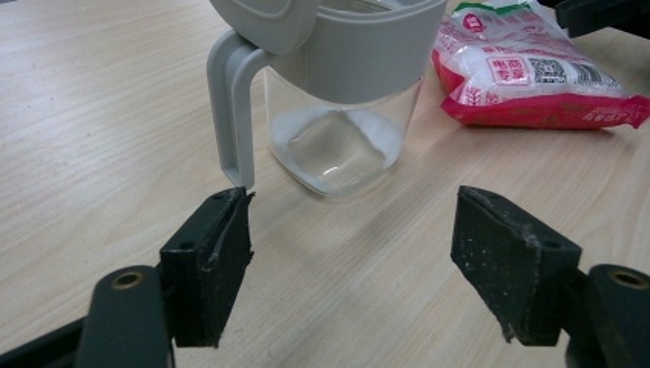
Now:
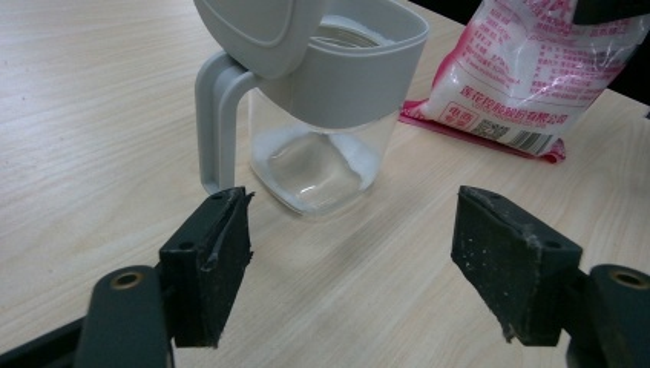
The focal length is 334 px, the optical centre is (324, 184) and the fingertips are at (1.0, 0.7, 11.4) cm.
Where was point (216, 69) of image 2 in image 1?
[227, 50]
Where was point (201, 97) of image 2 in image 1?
[214, 81]
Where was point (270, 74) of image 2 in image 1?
[280, 49]
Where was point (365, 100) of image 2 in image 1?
[382, 70]
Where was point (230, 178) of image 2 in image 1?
[249, 164]
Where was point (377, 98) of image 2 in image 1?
[395, 68]
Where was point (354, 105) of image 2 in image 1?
[371, 76]
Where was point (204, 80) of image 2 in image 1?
[215, 63]
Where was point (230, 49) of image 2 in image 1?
[239, 27]
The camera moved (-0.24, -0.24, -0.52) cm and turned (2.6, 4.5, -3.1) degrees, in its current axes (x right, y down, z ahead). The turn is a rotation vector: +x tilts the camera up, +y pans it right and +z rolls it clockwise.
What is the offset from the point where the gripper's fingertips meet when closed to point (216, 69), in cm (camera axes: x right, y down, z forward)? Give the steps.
Same point in image 1: (227, 50)
Lens distortion: small
Without the rotation = (227, 50) rotated by (-2.6, -4.5, 3.1) degrees = (207, 58)
Parallax in y = 58 - 69 = -11 px
Pixels from centre = 58 - 184 = -126 px
Depth = (focal length * move down - pixels from centre * move ahead) / parallax = (334 * (-0.24) - (-126) * (-0.52)) / (-11) = (-80.16 - 65.52) / (-11) = -145.68 / (-11) = 13.2 cm
Right of the camera = (x - centre x) * depth / focal length = (216 - 324) * 13.2 / 334 = -4.3 cm
Down from the camera = (y - centre y) * depth / focal length = (69 - 184) * 13.2 / 334 = -4.5 cm
From the fingertips = (right, down, depth) - fingertips = (-4.3, -4.5, 13.2) - (1.0, 0.7, 11.4) = (-5.3, -5.2, 1.8) cm
Between the fingers? no
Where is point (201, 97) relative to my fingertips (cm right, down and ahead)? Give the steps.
Same point in image 1: (214, 81)
Lens distortion: small
Without the rotation = (214, 81) rotated by (-2.6, -4.5, 3.1) degrees = (191, 88)
Parallax in x = 191 - 201 = -10 px
Pixels from centre = 191 - 324 = -133 px
Depth = (focal length * move right - pixels from centre * move ahead) / parallax = (334 * (-0.24) - (-133) * (-0.52)) / (-10) = (-80.16 - 69.16) / (-10) = -149.32 / (-10) = 14.9 cm
Right of the camera = (x - centre x) * depth / focal length = (201 - 324) * 14.9 / 334 = -5.5 cm
Down from the camera = (y - centre y) * depth / focal length = (97 - 184) * 14.9 / 334 = -3.9 cm
From the fingertips = (right, down, depth) - fingertips = (-5.5, -3.9, 14.9) - (1.0, 0.7, 11.4) = (-6.5, -4.6, 3.5) cm
Between the fingers? no
